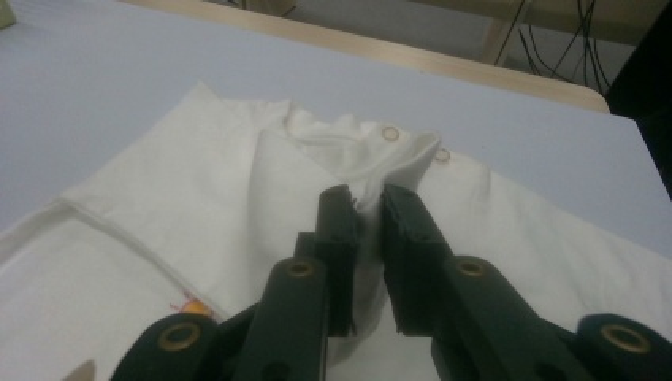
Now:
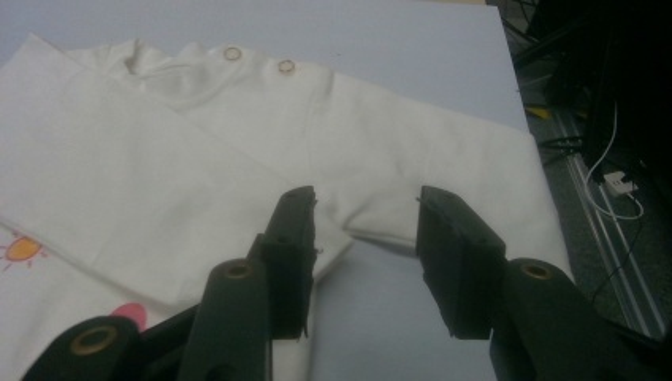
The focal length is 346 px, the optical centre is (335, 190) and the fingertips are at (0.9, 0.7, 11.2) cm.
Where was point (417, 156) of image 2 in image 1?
[590, 282]
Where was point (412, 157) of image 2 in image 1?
[585, 283]
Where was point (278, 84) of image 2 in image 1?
[434, 173]
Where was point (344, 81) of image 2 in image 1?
[501, 182]
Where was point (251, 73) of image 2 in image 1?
[407, 157]
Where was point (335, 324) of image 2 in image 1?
out of view
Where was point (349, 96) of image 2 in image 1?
[508, 199]
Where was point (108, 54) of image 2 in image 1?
[265, 110]
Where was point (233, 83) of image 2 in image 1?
[391, 164]
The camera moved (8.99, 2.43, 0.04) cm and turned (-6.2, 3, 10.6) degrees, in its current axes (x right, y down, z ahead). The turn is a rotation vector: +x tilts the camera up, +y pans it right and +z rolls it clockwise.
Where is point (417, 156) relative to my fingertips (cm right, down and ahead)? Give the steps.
Match in image 1: (590, 282)
Lens distortion: small
Without the rotation = (590, 282) rotated by (6.2, -3, -10.6) degrees = (568, 197)
Parallax in x = 568 - 417 = 151 px
Pixels from centre = 568 - 335 = 233 px
Depth = (focal length · move right - pixels from centre · move ahead) / parallax = (346 · 8.99 - 233 · 0.04) / 151 = (3110.54 - 9.32) / 151 = 3101.22 / 151 = 20.5 cm
Right of the camera = (x - centre x) · depth / focal length = (417 - 335) · 20.5 / 346 = 4.9 cm
Down from the camera = (y - centre y) · depth / focal length = (156 - 190) · 20.5 / 346 = -2.0 cm
Offset = (right, down, depth) - fingertips = (4.9, -2.0, 20.5) - (0.9, 0.7, 11.2) = (4.0, -2.7, 9.3) cm
Between the fingers? no
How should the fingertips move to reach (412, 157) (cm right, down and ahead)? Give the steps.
Match in image 1: (585, 283)
Lens distortion: small
Without the rotation = (585, 283) rotated by (6.2, -3, -10.6) degrees = (564, 198)
Parallax in x = 564 - 412 = 152 px
Pixels from centre = 564 - 335 = 229 px
Depth = (focal length · move right - pixels from centre · move ahead) / parallax = (346 · 8.99 - 229 · 0.04) / 152 = (3110.54 - 9.16) / 152 = 3101.38 / 152 = 20.4 cm
Right of the camera = (x - centre x) · depth / focal length = (412 - 335) · 20.4 / 346 = 4.5 cm
Down from the camera = (y - centre y) · depth / focal length = (157 - 190) · 20.4 / 346 = -1.9 cm
Offset = (right, down, depth) - fingertips = (4.5, -1.9, 20.4) - (0.9, 0.7, 11.2) = (3.6, -2.6, 9.2) cm
Between the fingers? no
